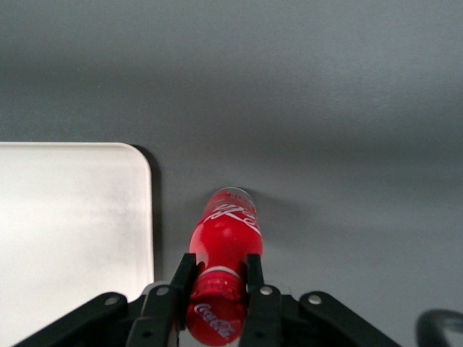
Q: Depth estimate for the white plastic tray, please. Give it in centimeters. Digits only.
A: 30.7
